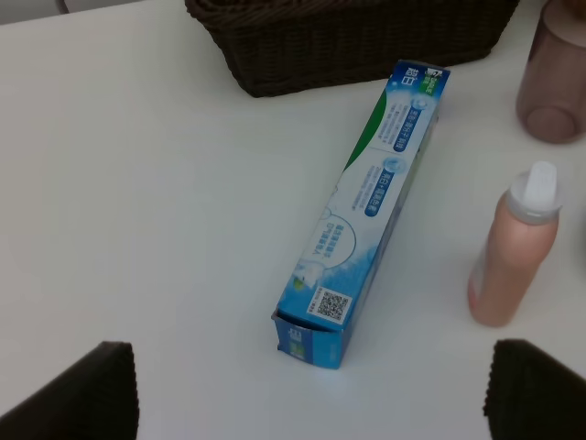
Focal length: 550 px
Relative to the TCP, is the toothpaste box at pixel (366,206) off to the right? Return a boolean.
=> true
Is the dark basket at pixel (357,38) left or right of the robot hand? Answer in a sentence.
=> Horizontally, the dark basket at pixel (357,38) is offset from the gripper to the right.
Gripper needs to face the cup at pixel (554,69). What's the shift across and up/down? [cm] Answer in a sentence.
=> The horizontal and vertical correction to target the cup at pixel (554,69) is 18.0 centimetres to the right and 2.1 centimetres up.
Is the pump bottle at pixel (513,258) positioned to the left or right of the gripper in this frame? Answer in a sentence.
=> Measured against the claw, the pump bottle at pixel (513,258) lies right.
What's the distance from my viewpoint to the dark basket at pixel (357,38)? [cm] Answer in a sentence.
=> In this image, the depth of the dark basket at pixel (357,38) is roughly 45.8 centimetres.
